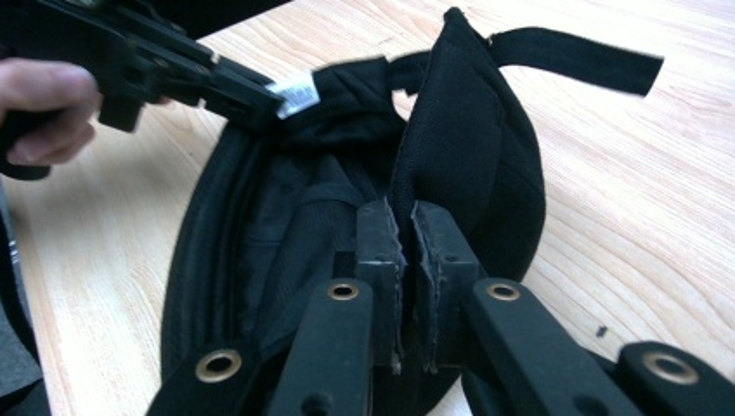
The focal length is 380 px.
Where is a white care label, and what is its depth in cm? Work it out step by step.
Location: (297, 91)
Edges: (288, 79), (301, 110)
Size in pixels = sqrt((301 - 288)**2 + (110 - 79)**2) = 34 px
Physical size ~ 2.0 cm
Depth = focal length * physical size / size in pixels = 380 * 2.0 / 34 = 22.4 cm
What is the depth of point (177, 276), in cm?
18.2
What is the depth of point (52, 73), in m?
0.167
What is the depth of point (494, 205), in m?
0.135
